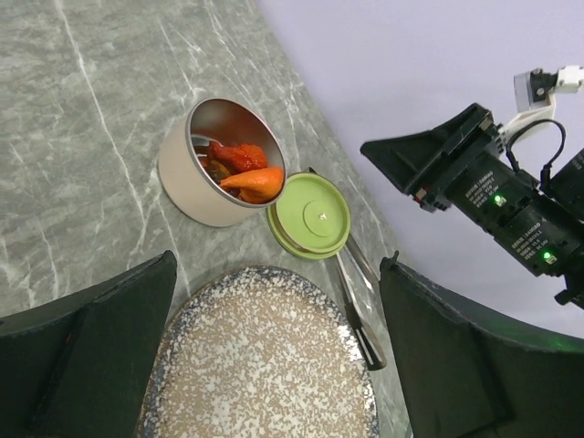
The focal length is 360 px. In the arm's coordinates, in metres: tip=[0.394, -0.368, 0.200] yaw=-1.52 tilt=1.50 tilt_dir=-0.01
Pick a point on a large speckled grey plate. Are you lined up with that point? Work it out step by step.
Large speckled grey plate: pixel (260, 359)
Spot straight below the gripper: (115, 343)
Error right in the picture ~ 0.132 m
Error up in the picture ~ 0.011 m, ignoring height (the point only appears below the landing spot because of the viewpoint)
Picture right, in the arm's axes = (cos(yaw), sin(yaw)) = (cos(-1.52), sin(-1.52)) = (0.051, -0.999)
Picture up, in the arm's axes = (-sin(yaw), cos(yaw)) = (0.999, 0.051)
Move = error right * picture right + error up * picture up = 0.132 * (0.051, -0.999) + 0.011 * (0.999, 0.051) = (0.018, -0.131) m
New position = tip + move = (0.394, -0.368) + (0.018, -0.131) = (0.412, -0.499) m
Length of the move = sqrt(0.018**2 + (-0.131)**2) = 0.132 m
Lined up (within 0.02 m)? 0.132 >= 0.02, so no
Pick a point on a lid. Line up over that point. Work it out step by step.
Lid: pixel (308, 218)
Spot straight below the gripper: (115, 343)
Error right in the picture ~ 0.181 m
Error up in the picture ~ 0.188 m
Picture right, in the arm's axes = (cos(yaw), sin(yaw)) = (cos(-1.52), sin(-1.52)) = (0.051, -0.999)
Picture up, in the arm's axes = (-sin(yaw), cos(yaw)) = (0.999, 0.051)
Move = error right * picture right + error up * picture up = 0.181 * (0.051, -0.999) + 0.188 * (0.999, 0.051) = (0.197, -0.171) m
New position = tip + move = (0.394, -0.368) + (0.197, -0.171) = (0.591, -0.539) m
Length of the move = sqrt(0.197**2 + (-0.171)**2) = 0.261 m
Lined up already (within 0.02 m)? 0.261 >= 0.02, so no
